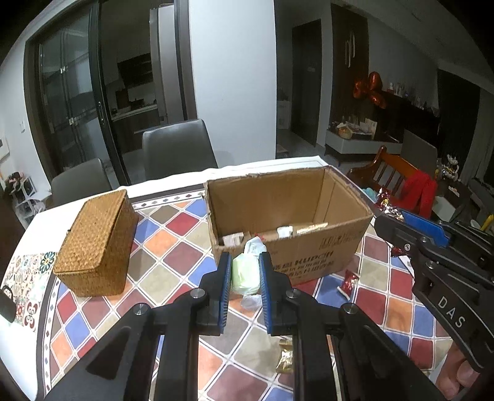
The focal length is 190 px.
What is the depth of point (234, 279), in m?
0.12
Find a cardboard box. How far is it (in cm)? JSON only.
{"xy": [251, 205], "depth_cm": 35.7}
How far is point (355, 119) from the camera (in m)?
2.14
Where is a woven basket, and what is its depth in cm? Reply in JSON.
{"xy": [91, 263], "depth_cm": 24.4}
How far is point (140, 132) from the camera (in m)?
2.78
